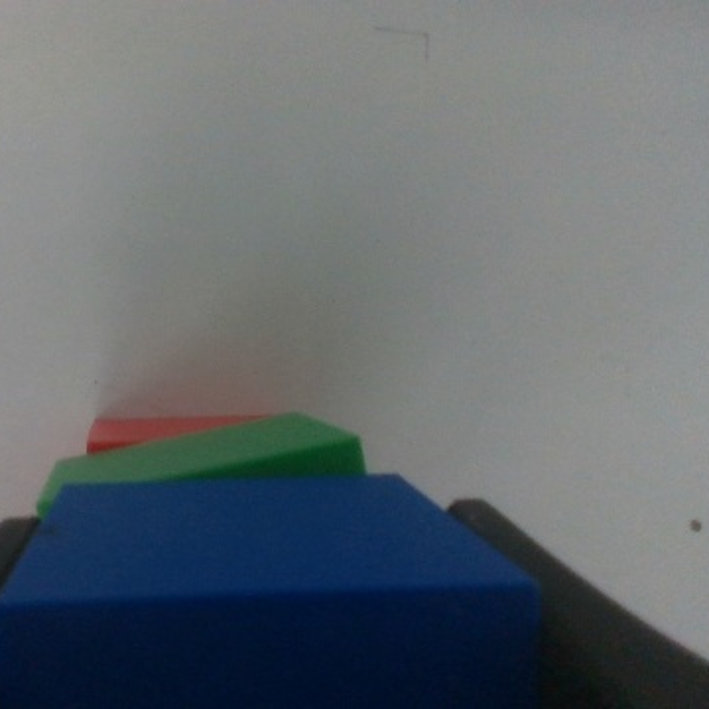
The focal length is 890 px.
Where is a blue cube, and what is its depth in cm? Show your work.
Location: (280, 591)
Edges: (0, 591), (538, 591)
Size in the image = 538 - 0 = 538 px
True size ≈ 5.6 cm
Distance from the camera = focal length * true size / size in the image = 890 * 5.6 / 538 = 9.3 cm
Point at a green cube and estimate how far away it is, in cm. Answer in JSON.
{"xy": [290, 444], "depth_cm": 21.4}
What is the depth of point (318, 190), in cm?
23.2
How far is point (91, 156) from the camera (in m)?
0.225
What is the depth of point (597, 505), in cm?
24.0
